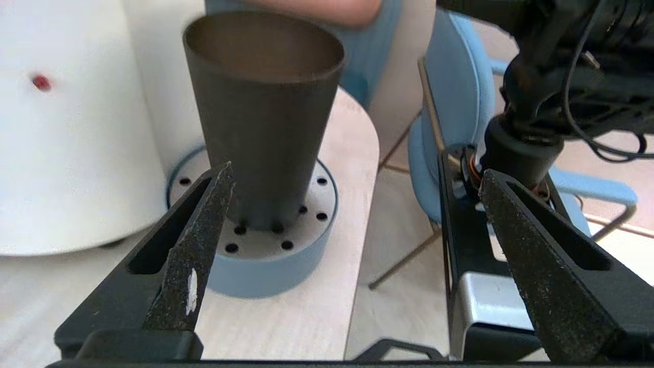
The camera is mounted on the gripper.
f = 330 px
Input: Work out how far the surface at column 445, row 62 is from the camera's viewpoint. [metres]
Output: 0.759 metres
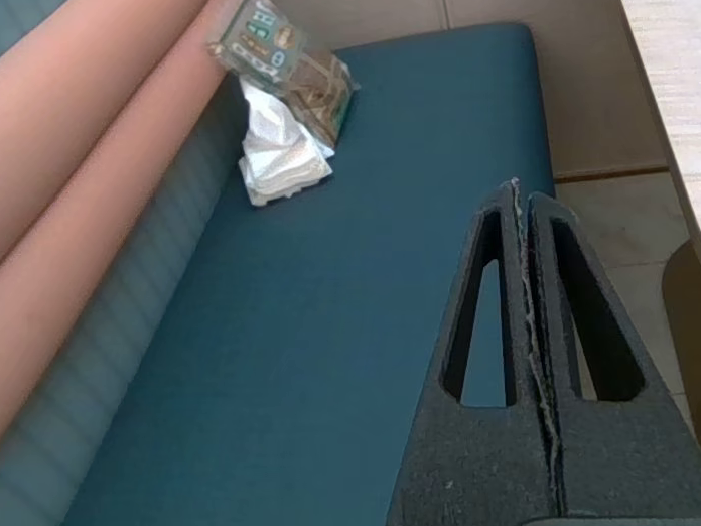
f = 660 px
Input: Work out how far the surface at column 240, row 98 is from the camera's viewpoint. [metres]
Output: 1.163 metres
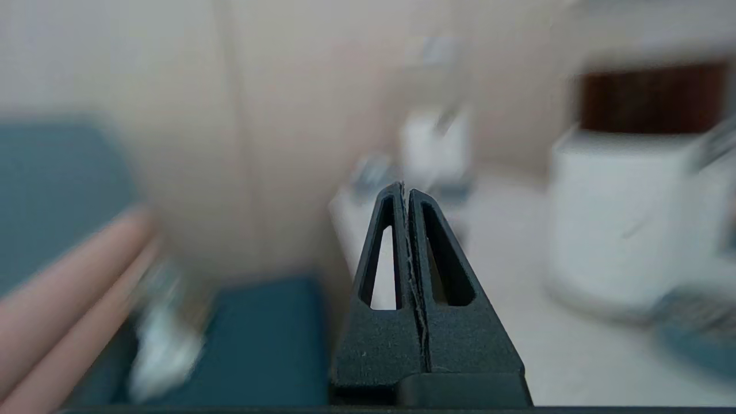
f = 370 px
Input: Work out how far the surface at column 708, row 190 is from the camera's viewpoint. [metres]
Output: 0.450 metres
